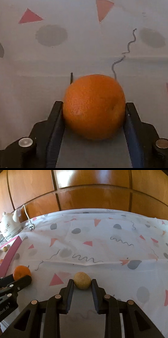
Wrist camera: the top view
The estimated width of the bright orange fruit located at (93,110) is 1.4 inches.
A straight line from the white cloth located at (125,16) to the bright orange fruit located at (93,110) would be 5.5 inches long.
